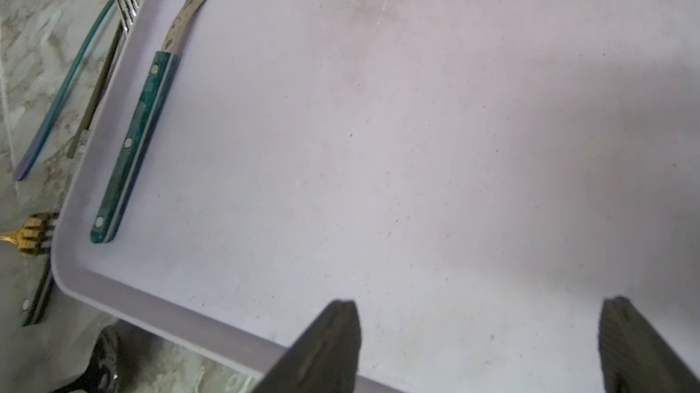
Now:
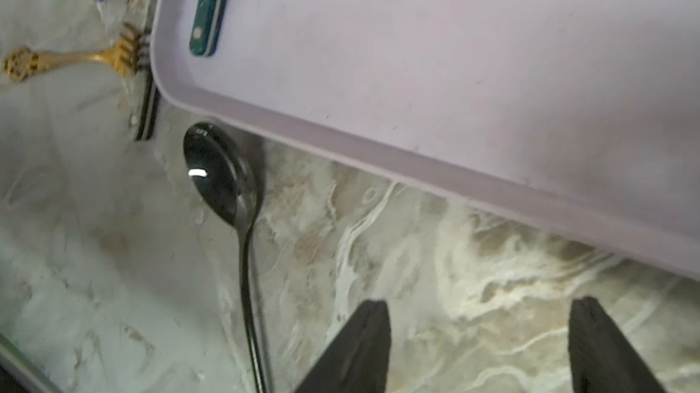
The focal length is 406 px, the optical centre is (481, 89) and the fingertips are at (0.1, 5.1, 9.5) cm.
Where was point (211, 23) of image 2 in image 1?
[113, 213]
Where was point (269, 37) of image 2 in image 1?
[163, 227]
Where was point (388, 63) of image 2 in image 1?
[259, 256]
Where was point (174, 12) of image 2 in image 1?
[82, 200]
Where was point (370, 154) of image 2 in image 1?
[233, 346]
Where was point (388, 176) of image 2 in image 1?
[241, 370]
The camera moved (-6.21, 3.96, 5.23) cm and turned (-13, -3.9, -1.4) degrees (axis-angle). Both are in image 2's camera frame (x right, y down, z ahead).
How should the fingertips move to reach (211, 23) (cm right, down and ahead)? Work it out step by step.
In image 1: (113, 213)
Lens distortion: small, but non-square pixels can throw off triangulation
Depth ≈ 22.0 cm
Right of the camera ≈ -14.6 cm
Down from the camera ≈ -3.4 cm
From the fingertips = (right, down, depth) - fingertips = (-14.6, -3.4, 22.0) - (0.1, 5.1, 9.5) = (-14.7, -8.5, 12.5) cm
Would closing now pinch that exact spot? no
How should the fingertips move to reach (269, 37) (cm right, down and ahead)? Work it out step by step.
In image 1: (163, 227)
Lens distortion: small, but non-square pixels can throw off triangulation
Depth ≈ 21.1 cm
Right of the camera ≈ -11.0 cm
Down from the camera ≈ -2.5 cm
From the fingertips = (right, down, depth) - fingertips = (-11.0, -2.5, 21.1) - (0.1, 5.1, 9.5) = (-11.1, -7.6, 11.6) cm
Would closing now pinch that exact spot? no
